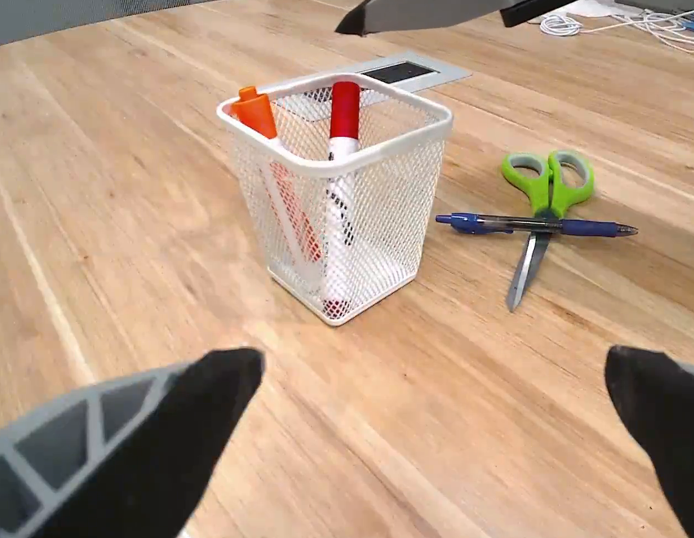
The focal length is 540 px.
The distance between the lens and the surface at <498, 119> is 0.533 meters.
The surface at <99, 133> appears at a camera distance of 0.526 meters.
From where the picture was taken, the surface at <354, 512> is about 0.225 meters away.
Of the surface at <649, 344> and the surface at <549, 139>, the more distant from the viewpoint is the surface at <549, 139>.
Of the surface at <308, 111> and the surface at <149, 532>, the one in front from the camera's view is the surface at <149, 532>.
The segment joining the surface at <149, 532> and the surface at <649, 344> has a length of 0.283 meters.
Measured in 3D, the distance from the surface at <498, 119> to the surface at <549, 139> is 0.062 meters.
